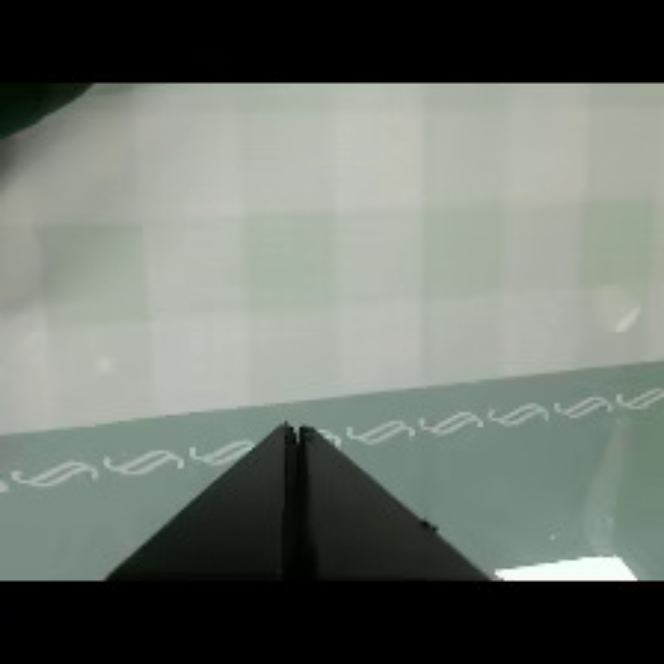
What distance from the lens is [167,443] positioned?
0.296 meters

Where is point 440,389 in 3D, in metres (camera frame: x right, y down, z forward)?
(0.059, 0.021, 0.323)

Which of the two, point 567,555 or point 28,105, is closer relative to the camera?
point 28,105

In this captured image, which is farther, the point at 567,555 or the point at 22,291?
the point at 567,555

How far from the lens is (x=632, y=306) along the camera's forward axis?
13.37 inches

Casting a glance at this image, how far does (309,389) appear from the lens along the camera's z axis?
1.010 ft

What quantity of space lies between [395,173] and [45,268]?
0.478 ft

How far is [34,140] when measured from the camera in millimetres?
262

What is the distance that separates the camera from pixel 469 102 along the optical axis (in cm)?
30.0

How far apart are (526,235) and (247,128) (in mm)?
132

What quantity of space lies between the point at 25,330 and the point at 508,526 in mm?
237

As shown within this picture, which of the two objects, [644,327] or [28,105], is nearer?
[28,105]

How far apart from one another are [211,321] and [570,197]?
0.170m

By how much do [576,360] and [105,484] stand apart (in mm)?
221

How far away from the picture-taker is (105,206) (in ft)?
0.895

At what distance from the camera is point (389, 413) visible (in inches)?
12.56

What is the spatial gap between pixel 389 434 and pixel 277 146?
0.134 metres

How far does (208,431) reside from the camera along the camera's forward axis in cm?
30.0

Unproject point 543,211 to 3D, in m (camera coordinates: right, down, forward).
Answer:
(0.105, -0.059, 0.319)

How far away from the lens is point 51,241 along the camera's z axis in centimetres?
27.1

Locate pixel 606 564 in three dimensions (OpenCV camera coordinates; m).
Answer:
(0.151, 0.113, 0.363)
